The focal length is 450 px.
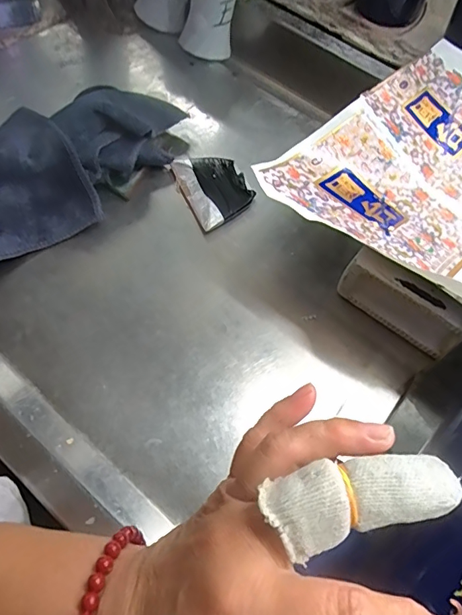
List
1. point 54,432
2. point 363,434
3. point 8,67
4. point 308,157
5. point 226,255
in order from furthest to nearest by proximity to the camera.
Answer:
point 8,67
point 226,255
point 308,157
point 54,432
point 363,434

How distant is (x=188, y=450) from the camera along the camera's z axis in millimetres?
307

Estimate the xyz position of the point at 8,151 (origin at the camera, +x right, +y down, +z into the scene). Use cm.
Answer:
(-17.7, -12.5, 36.2)

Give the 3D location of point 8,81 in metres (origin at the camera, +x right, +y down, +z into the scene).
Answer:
(-0.253, -0.258, 0.516)

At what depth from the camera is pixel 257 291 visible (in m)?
0.375

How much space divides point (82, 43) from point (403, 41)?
37.1cm

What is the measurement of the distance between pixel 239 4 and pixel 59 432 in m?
0.477

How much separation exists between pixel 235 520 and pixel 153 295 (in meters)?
0.216

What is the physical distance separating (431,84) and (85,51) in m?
0.390

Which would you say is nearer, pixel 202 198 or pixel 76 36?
pixel 202 198

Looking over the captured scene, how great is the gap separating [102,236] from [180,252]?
0.070 m

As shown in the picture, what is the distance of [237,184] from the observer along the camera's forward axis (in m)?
0.417

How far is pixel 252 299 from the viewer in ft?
1.212

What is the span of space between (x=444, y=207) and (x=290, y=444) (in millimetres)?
273

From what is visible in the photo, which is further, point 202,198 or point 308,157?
point 202,198

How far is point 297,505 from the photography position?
0.161m

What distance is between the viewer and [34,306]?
1.159 feet

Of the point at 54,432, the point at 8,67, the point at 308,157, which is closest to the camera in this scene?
the point at 54,432

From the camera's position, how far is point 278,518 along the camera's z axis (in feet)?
0.530

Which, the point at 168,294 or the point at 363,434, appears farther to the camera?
the point at 168,294

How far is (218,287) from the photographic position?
37.3 centimetres

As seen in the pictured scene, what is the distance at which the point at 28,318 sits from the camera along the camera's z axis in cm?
34.8

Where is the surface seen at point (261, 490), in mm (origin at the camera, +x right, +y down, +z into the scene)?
(11, 68, 168)
